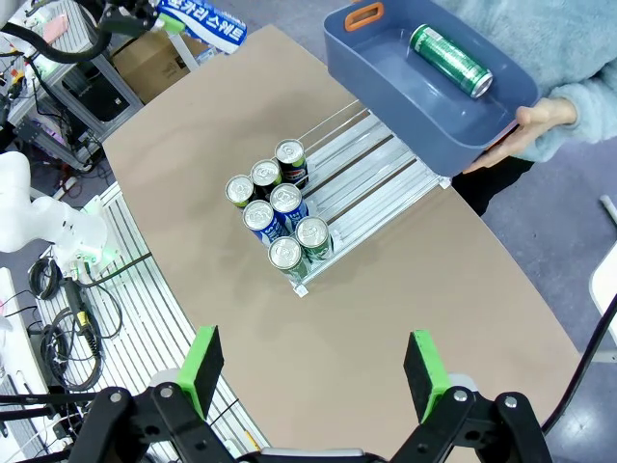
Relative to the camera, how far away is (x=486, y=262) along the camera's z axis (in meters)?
0.624

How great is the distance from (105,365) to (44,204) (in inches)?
18.32

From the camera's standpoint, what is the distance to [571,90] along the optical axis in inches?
14.82

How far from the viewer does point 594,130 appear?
1.253 feet

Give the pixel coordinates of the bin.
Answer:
[387,77]

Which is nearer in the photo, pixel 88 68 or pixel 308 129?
pixel 308 129

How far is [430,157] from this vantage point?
428 millimetres

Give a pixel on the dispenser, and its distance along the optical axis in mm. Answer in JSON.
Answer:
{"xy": [370, 164], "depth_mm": 704}

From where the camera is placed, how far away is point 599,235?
1409mm

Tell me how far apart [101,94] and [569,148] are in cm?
279.8

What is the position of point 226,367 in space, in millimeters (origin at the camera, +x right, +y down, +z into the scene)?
(-160, 251, 640)

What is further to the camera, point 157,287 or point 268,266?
point 157,287

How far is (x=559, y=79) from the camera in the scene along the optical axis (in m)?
0.411

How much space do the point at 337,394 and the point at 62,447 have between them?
0.856m

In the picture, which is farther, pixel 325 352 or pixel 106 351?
pixel 106 351

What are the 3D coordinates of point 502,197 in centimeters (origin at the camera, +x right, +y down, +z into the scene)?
(98.0, -21.6, 155.1)

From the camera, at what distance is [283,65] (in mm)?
819

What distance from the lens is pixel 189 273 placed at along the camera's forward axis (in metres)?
0.704

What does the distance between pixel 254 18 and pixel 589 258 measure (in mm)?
2536
